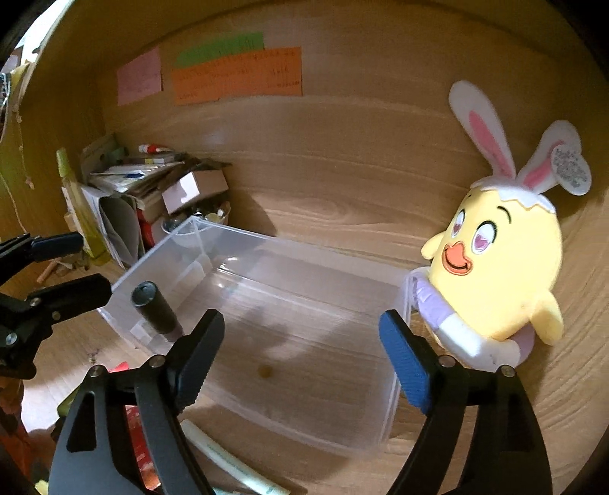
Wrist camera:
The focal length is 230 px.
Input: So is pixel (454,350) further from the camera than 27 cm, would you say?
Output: no
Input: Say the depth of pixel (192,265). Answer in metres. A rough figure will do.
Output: around 0.28 m
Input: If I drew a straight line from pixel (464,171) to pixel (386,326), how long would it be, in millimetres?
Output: around 231 mm
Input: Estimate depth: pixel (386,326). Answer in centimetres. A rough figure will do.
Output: around 10 cm
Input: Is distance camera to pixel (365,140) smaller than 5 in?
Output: no
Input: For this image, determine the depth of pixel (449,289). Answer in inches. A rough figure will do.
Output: around 7 in
